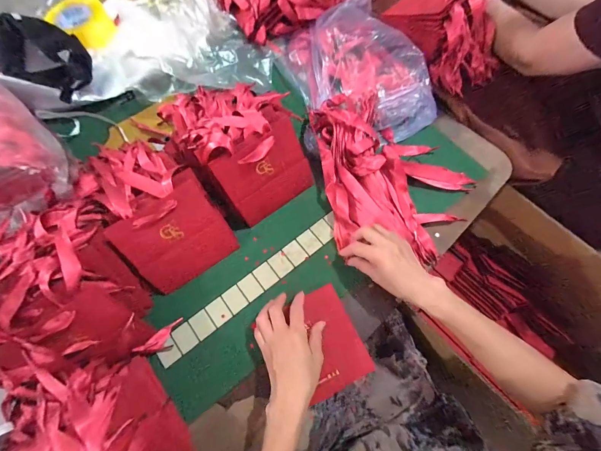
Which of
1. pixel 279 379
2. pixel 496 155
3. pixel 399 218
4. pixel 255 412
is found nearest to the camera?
pixel 279 379

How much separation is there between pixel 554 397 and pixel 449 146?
41.2cm

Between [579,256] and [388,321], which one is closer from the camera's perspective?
[388,321]

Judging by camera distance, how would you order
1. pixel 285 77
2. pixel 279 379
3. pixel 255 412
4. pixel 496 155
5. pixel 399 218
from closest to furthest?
pixel 279 379
pixel 255 412
pixel 399 218
pixel 496 155
pixel 285 77

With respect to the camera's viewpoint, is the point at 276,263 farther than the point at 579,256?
No

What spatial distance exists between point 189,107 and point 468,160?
20.59 inches

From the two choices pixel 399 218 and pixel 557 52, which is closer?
pixel 399 218

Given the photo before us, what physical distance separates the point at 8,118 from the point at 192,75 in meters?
0.278

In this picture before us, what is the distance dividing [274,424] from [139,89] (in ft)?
2.131

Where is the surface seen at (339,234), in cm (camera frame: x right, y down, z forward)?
(6.6, 1.5, 48.0)

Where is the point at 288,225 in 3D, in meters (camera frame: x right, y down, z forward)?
(-0.022, 0.000, 0.496)

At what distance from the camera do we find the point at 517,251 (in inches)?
27.77

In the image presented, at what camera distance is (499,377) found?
370 mm

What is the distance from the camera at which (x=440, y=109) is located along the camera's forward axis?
1.865ft

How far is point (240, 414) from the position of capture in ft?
1.328

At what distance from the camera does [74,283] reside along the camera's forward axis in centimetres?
35.1

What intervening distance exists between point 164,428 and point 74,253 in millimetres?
250

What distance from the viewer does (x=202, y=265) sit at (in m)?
0.466

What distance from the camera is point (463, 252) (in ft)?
2.343

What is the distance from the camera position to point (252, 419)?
15.82 inches

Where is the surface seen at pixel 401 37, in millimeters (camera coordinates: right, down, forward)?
(194, -361, 545)

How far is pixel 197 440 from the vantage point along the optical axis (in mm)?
398

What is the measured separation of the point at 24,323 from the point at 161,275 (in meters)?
0.157
